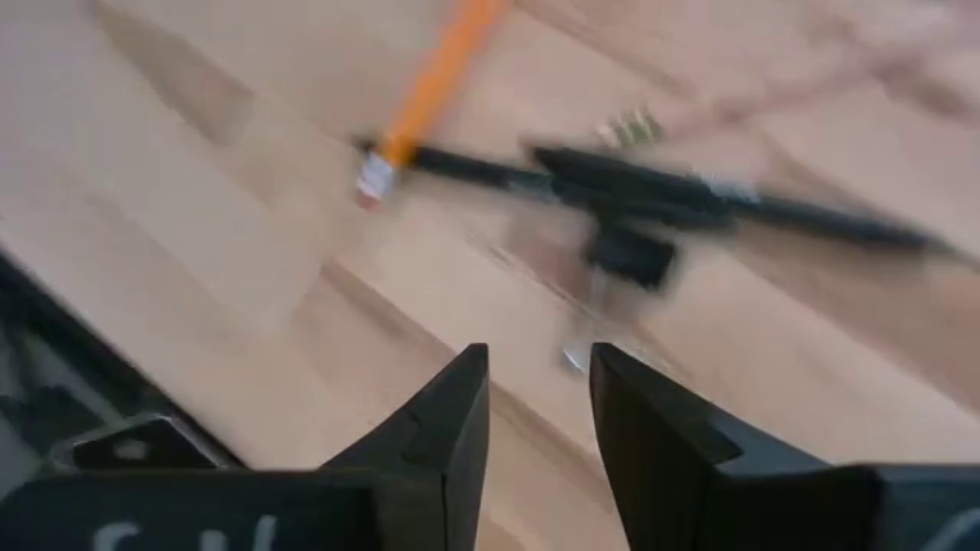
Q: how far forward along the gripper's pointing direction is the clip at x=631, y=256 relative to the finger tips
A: 0.077m.
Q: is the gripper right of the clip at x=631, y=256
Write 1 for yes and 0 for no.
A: 0
